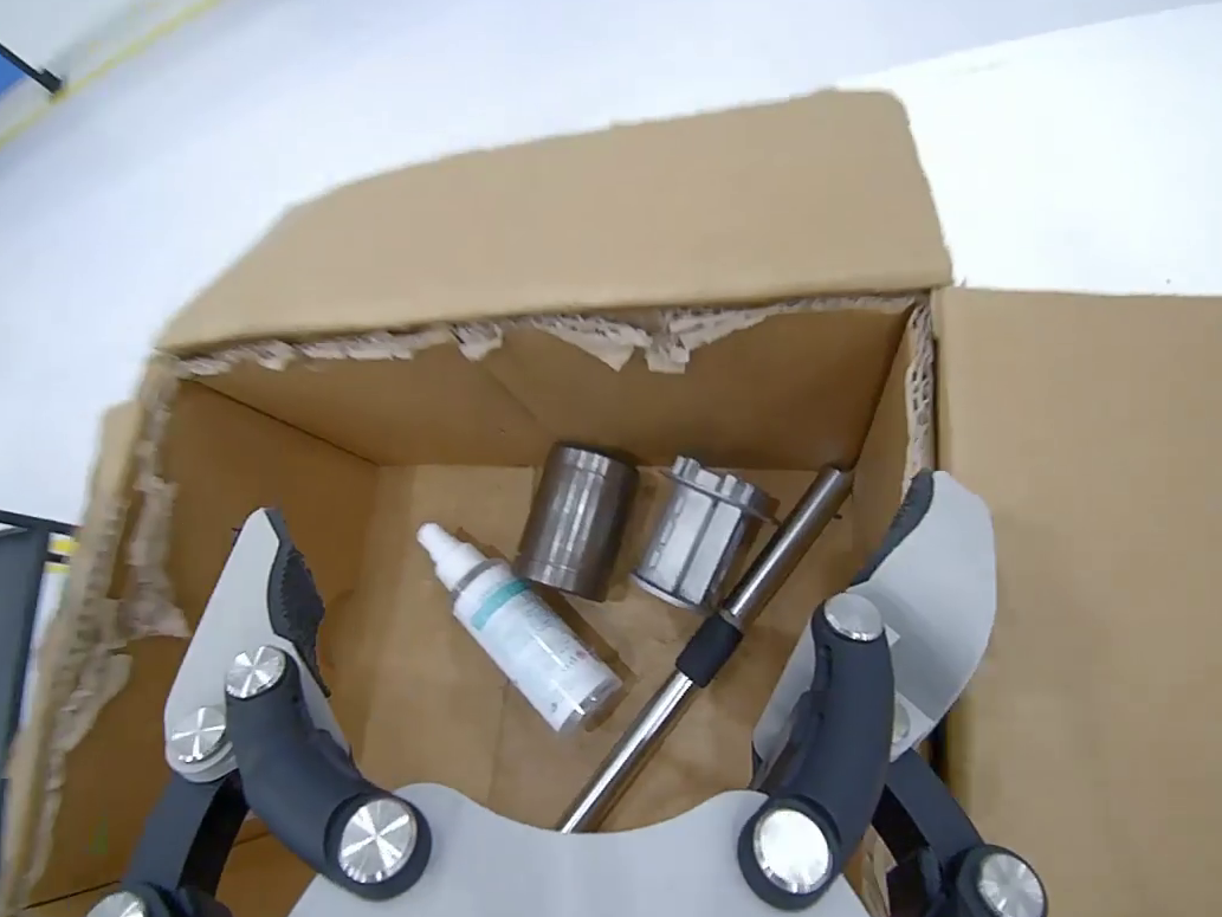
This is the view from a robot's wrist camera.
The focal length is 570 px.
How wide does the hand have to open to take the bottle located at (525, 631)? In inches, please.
Probably around 1.5 in.
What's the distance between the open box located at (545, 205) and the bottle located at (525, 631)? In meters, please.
Estimated: 0.188 m.
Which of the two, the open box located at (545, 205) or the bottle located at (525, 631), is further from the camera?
The bottle is more distant.
